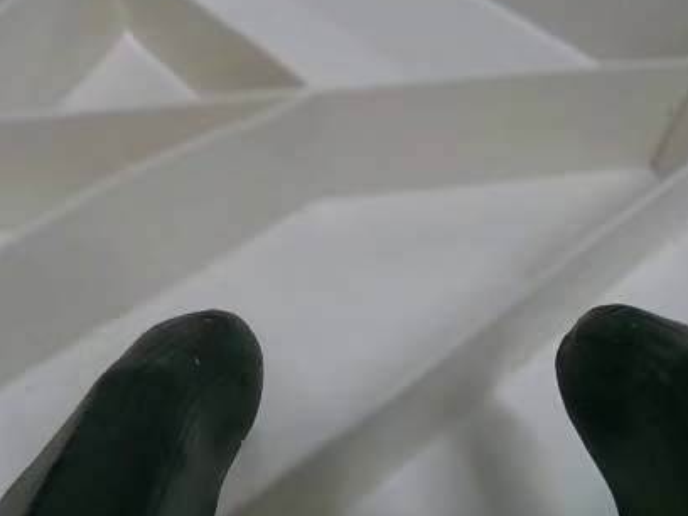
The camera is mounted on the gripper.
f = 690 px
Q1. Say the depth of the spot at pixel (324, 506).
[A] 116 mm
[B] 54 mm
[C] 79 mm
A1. A

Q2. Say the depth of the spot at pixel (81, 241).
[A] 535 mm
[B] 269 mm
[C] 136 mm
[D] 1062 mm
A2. C

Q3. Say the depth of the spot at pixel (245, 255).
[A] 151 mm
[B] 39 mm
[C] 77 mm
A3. A

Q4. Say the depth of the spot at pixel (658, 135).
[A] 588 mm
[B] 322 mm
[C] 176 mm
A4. C

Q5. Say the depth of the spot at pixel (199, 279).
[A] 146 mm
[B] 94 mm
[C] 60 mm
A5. A

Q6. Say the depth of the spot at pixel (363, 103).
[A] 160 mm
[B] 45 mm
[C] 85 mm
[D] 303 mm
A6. A

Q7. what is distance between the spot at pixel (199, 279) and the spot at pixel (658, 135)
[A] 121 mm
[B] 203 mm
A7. A

